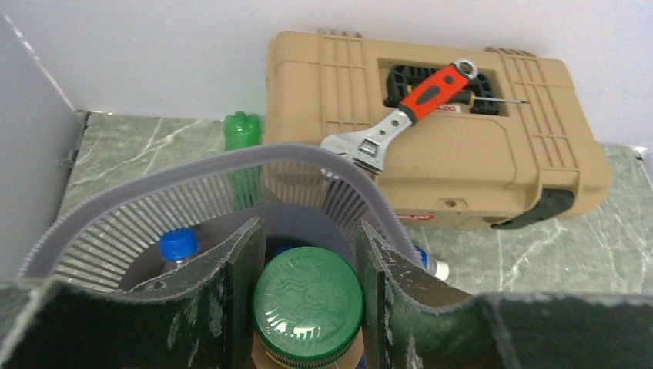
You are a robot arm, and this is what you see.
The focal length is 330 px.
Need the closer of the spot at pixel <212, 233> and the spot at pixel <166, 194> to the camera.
spot at pixel <166, 194>
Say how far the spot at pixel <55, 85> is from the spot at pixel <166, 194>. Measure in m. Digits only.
0.447
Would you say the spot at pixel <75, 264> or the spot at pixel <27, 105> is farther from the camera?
spot at pixel <27, 105>
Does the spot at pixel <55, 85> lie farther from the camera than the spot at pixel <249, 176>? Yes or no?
Yes
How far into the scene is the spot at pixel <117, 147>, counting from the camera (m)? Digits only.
0.555
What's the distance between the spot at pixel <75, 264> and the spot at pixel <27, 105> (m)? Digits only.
0.374
